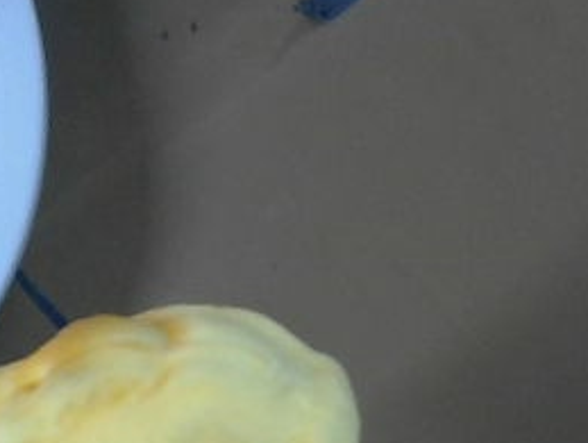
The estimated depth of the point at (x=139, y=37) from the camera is 31.8 cm.
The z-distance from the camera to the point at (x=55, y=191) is 31.7 cm.
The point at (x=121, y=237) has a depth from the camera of 31.8 cm.
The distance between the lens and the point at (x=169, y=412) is 16.5 cm.
